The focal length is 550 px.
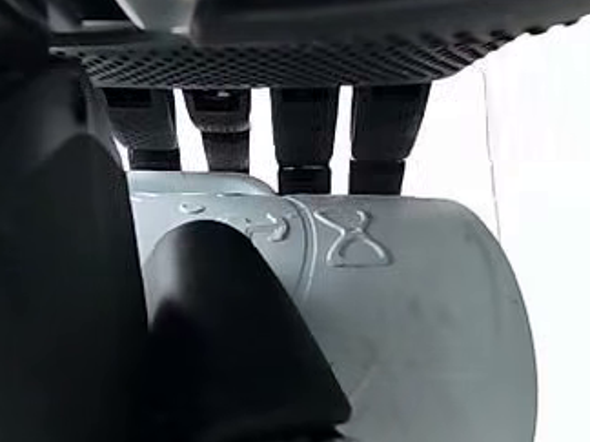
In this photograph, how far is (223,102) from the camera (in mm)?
125

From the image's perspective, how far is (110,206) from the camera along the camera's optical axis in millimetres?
58

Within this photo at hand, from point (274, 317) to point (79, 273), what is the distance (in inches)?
1.07

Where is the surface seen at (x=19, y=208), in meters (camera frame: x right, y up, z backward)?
(-0.024, 0.001, -0.047)

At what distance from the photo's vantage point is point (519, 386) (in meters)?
0.095

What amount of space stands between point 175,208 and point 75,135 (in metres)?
0.052

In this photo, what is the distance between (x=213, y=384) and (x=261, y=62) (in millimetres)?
45

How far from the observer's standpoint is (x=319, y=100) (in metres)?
0.125

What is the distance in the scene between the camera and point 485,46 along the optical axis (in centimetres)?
7.4

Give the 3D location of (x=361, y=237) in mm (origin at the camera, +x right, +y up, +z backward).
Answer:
(12, -3, -100)

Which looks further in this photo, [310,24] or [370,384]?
[370,384]

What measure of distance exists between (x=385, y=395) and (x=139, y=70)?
62mm

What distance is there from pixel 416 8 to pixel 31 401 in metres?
0.055

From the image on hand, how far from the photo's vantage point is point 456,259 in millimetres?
100

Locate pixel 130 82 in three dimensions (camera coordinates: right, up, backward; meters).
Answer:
(-0.024, 0.020, -0.081)

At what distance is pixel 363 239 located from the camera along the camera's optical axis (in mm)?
100

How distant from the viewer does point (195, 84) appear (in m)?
0.087

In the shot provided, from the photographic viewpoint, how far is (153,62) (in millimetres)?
75

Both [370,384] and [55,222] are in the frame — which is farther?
[370,384]

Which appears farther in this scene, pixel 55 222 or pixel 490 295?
pixel 490 295
